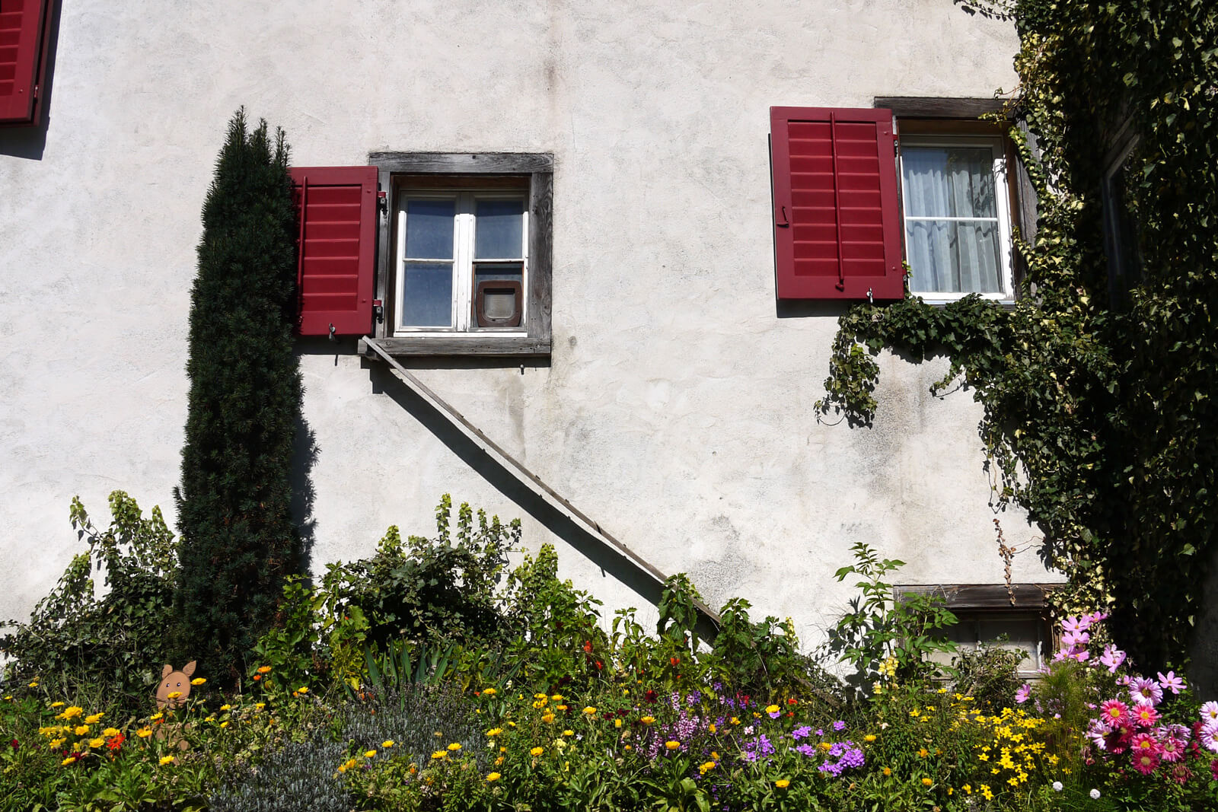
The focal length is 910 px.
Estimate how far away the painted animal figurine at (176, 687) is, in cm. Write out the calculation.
Opposite edges: (196, 661), (159, 708)
Physical size ≈ 29.2 cm
Size in pixels = √((196 − 159)² + (708 − 661)²) = 60 px
Distance = focal length × physical size / size in pixels = 910 × 29.2 / 60 = 442.9 cm
